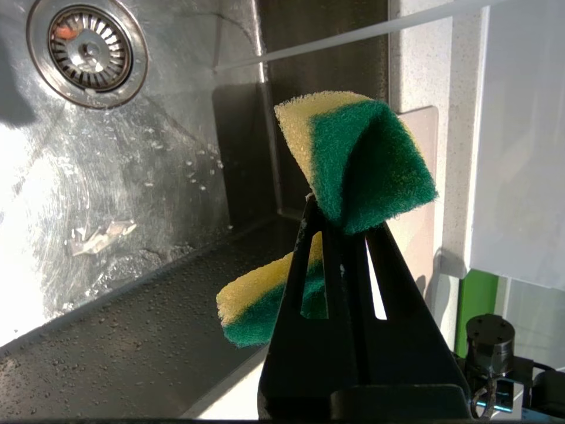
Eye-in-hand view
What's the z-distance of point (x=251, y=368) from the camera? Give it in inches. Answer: 13.5 inches.
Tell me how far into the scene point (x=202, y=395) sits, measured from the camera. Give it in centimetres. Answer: Somewhere near 32.2 centimetres.
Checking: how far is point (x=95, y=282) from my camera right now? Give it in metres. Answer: Maybe 0.441 metres.
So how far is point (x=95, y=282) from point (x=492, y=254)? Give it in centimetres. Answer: The distance is about 59.6 centimetres.
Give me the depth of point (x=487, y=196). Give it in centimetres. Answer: It's roughly 60.7 centimetres from the lens.
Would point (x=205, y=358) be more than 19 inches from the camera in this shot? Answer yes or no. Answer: no
